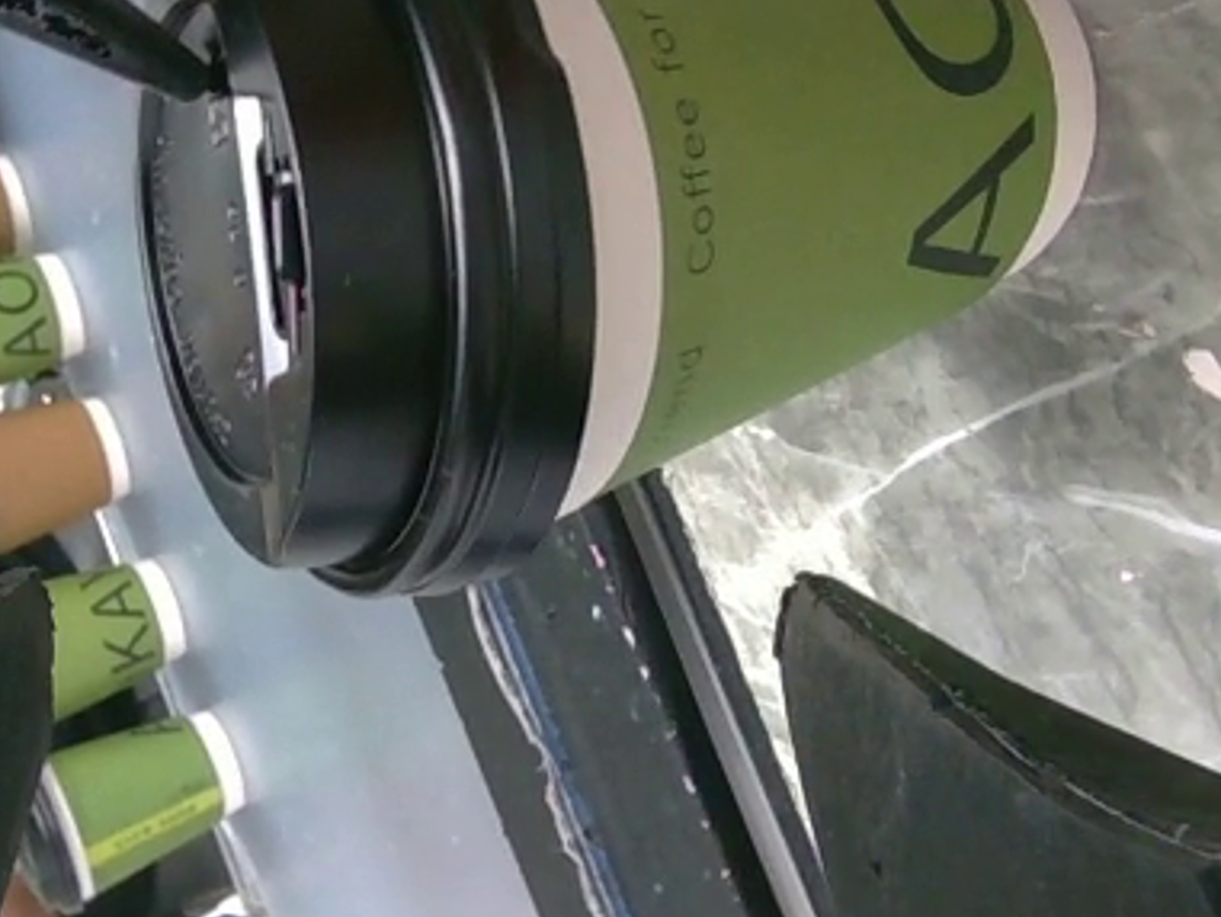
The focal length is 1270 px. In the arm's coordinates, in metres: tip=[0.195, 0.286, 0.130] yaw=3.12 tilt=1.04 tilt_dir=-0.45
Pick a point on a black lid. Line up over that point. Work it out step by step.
Black lid: at (363, 219)
Spot straight below the gripper: (1049, 363)
Error right in the picture ≈ 0.006 m (measured in the arm's xy plane; from this camera angle, the point appears left of the landing spot)
Error up in the picture ≈ 0.050 m
Picture right, in the arm's axes = (cos(yaw), sin(yaw)) = (cos(3.12), sin(3.12)) = (-1.000, 0.022)
Picture up, in the arm's axes = (-sin(yaw), cos(yaw)) = (-0.022, -1.000)
Move = error right * picture right + error up * picture up = 0.006 * (-1.000, 0.022) + 0.050 * (-0.022, -1.000) = (-0.007, -0.050) m
Goal = tip + move = (0.195, 0.286) + (-0.007, -0.050) = (0.188, 0.236) m
Distance to move = sqrt((-0.007)^2 + (-0.050)^2) = 0.050 m
Lined up before moving (within 0.02 m)? 0.050 >= 0.02, so no
